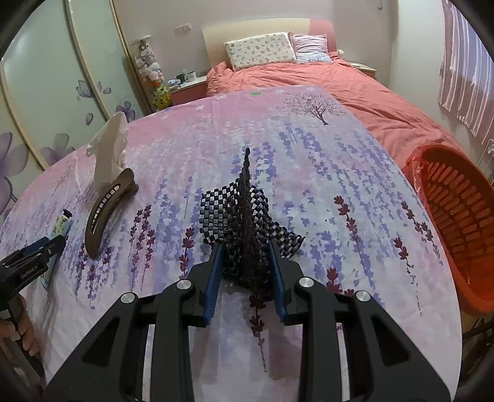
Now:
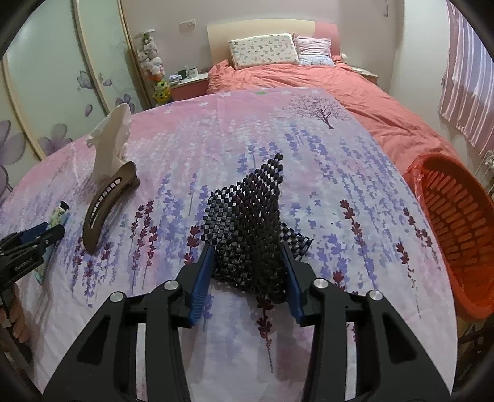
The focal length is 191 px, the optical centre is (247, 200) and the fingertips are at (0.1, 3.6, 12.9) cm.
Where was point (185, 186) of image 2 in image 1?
[181, 190]
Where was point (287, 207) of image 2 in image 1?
[280, 206]
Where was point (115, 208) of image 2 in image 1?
[115, 214]
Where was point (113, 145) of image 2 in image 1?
[111, 153]
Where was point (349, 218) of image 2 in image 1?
[344, 214]
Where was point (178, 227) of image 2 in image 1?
[174, 230]
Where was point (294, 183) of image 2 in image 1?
[287, 181]
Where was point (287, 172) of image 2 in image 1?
[281, 171]
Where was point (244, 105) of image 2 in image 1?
[239, 107]
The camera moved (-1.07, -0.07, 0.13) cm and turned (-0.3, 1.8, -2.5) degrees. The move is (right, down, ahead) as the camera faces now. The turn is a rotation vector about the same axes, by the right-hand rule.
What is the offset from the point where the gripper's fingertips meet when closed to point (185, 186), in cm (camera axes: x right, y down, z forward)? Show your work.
In image 1: (181, 190)
Lens distortion: too large to triangulate
Depth by eye ≈ 17.7 cm
Right of the camera ≈ -6.0 cm
Down from the camera ≈ -1.3 cm
Offset = (right, down, depth) - fingertips = (-6.0, -1.3, 17.7) - (0.1, 3.6, 12.9) = (-6.1, -4.9, 4.8) cm
Would closing now pinch that exact spot? no
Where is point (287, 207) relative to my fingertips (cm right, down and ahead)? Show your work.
In image 1: (280, 206)
Lens distortion: small
Without the rotation = (280, 206) rotated by (0.3, -1.8, 2.5) degrees = (274, 206)
Shift in x = 274 - 287 = -13 px
Pixels from centre = 274 - 247 = 27 px
Depth = (focal length × move right - pixels from centre × move ahead) / shift = (191 × (-1.07) - 27 × 0.13) / (-13) = (-204.37 - 3.51) / (-13) = -207.88 / (-13) = 16.0 cm
Right of the camera = (x - centre x) × depth / focal length = (287 - 247) × 16.0 / 191 = 3.4 cm
Down from the camera = (y - centre y) × depth / focal length = (207 - 200) × 16.0 / 191 = 0.6 cm
Offset = (right, down, depth) - fingertips = (3.4, 0.6, 16.0) - (0.1, 3.6, 12.9) = (3.3, -3.0, 3.1) cm
Would closing now pinch that exact spot? no
